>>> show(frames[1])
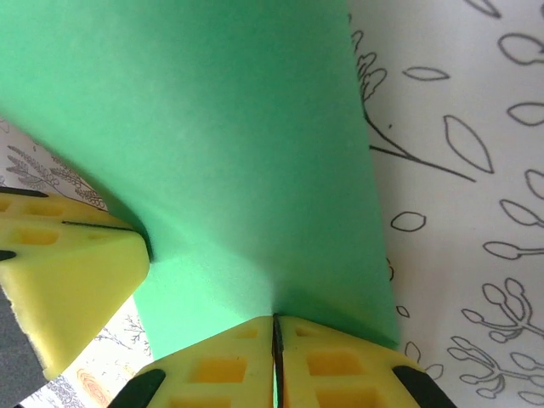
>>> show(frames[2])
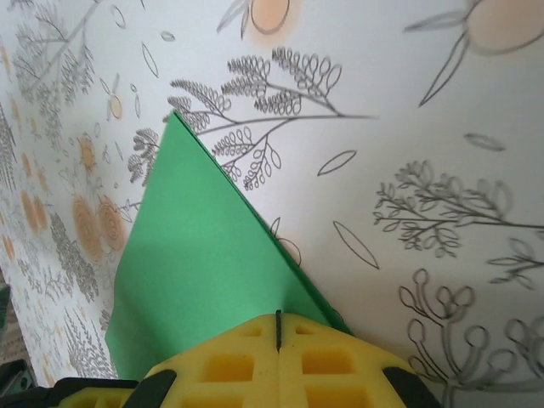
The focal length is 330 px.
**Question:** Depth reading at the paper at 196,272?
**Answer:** 4.9 in

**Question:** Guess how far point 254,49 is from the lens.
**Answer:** 3.2 in

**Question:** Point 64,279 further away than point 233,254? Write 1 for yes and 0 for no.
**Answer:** 1

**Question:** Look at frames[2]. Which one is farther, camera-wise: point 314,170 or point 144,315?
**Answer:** point 144,315

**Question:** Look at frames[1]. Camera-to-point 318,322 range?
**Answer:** 3.3 in

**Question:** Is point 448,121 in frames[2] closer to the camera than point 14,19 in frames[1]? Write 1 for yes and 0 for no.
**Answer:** 1

